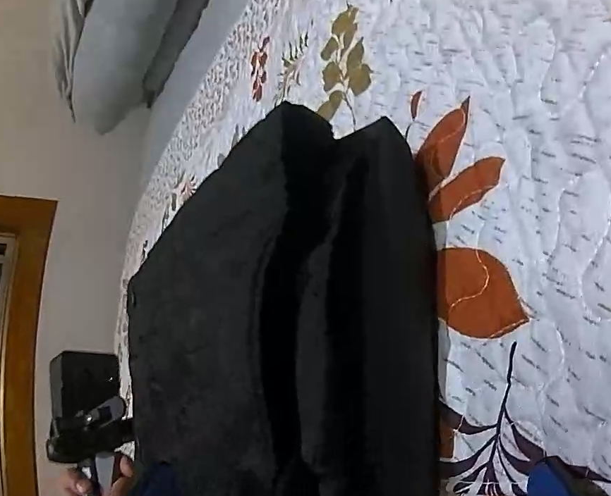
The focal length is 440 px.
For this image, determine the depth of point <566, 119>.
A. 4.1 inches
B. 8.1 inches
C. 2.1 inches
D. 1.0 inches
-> A
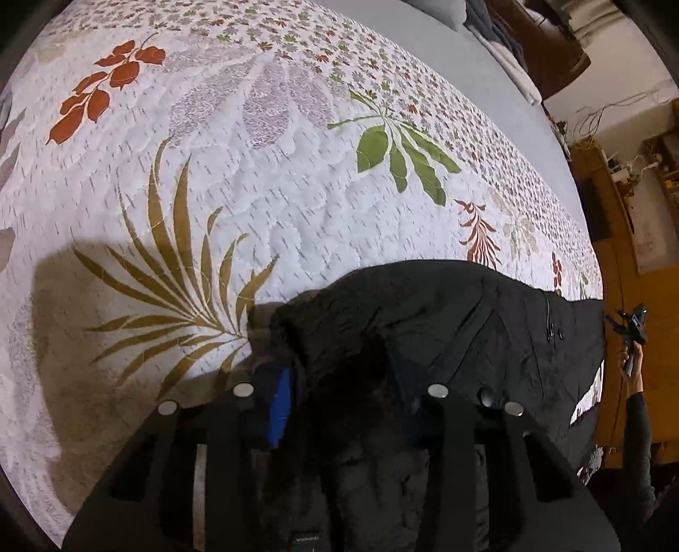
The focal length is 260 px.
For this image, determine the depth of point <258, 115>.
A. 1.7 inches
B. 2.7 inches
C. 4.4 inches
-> C
